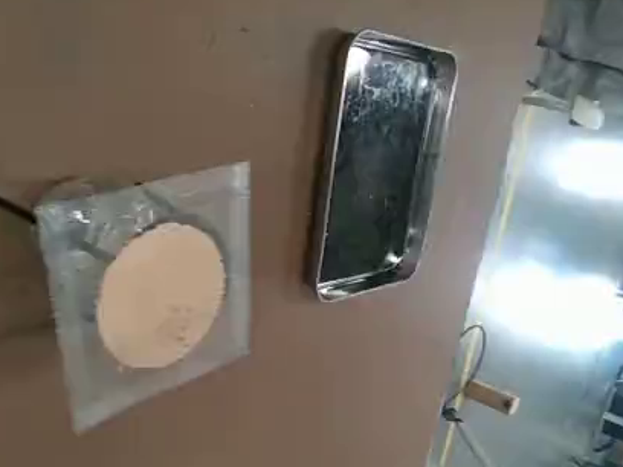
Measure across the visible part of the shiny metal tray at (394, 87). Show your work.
Physical span ≈ 26.7 cm
Edge pixels: (354, 293), (404, 40)
Span in pixels = sqrt((404 - 354)^2 + (293 - 40)^2) = 258 px
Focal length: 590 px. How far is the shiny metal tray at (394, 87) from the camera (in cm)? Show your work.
Depth = focal length * physical span / span in pixels = 590 * 26.7 / 258 = 61.1 cm
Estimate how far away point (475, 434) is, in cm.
365.0
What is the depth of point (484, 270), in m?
3.027
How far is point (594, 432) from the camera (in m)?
6.065
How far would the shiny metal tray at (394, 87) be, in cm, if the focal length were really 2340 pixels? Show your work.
Depth = focal length * physical span / span in pixels = 2340 * 26.7 / 258 = 242.2 cm
